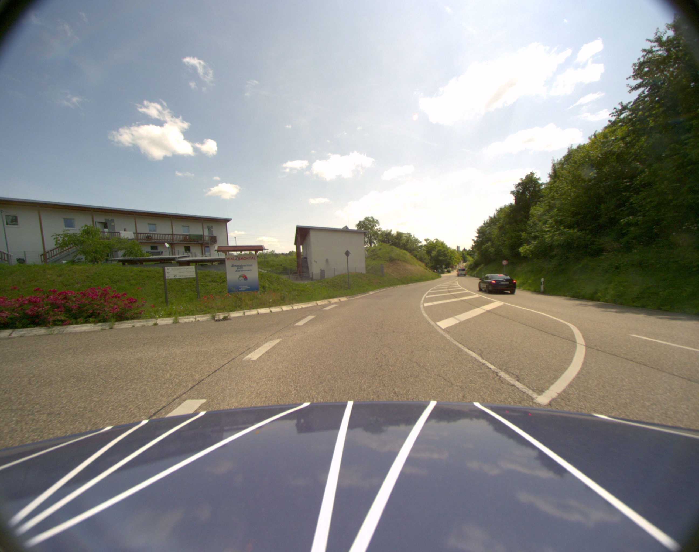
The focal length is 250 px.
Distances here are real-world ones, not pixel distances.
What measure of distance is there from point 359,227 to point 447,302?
2056 inches

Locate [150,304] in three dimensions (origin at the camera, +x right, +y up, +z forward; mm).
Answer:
(-8190, -1048, 10010)

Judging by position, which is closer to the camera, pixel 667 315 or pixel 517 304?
pixel 667 315

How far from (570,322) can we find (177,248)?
136 ft

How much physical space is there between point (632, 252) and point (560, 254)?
4.56 metres

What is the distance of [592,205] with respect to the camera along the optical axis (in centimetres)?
1764

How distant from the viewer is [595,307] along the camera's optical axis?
12.1 m

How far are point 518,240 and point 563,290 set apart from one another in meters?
16.9

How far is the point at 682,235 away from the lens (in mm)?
11552

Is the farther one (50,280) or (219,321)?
(50,280)

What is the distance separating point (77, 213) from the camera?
90.2 ft

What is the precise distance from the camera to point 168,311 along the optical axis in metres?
9.03

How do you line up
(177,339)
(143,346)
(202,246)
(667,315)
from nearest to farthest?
1. (143,346)
2. (177,339)
3. (667,315)
4. (202,246)

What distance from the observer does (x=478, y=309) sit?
39.6 ft

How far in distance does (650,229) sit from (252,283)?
20.2m

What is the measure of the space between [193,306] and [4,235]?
32.0m

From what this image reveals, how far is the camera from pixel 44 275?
10294 millimetres

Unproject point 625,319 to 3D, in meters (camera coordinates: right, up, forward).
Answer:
(10.23, -1.52, 9.13)

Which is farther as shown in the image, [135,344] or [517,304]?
[517,304]

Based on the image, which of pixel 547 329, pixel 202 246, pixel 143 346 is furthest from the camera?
pixel 202 246

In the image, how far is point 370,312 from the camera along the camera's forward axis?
36.1 feet

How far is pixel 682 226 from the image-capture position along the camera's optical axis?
11.1 metres

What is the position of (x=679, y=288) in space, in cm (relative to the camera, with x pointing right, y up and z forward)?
(1332, -40, 995)
